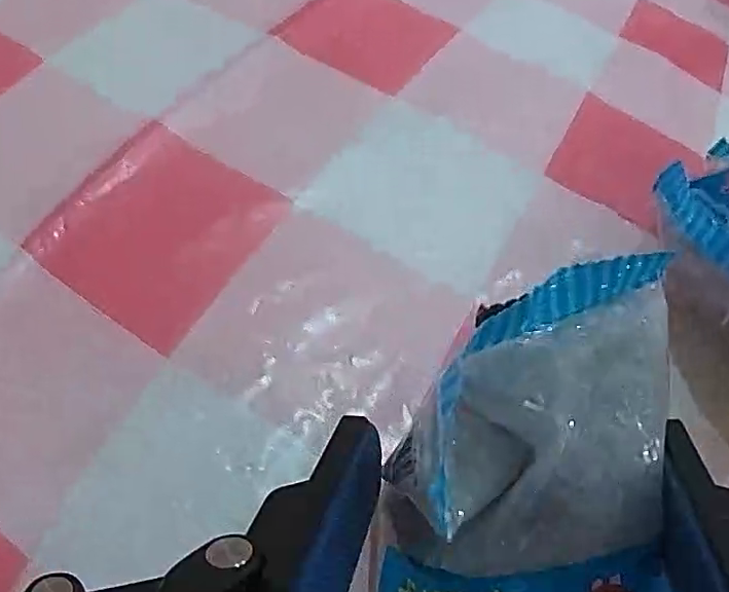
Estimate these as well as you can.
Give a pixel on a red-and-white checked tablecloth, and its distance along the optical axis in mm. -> (160, 74), 191mm
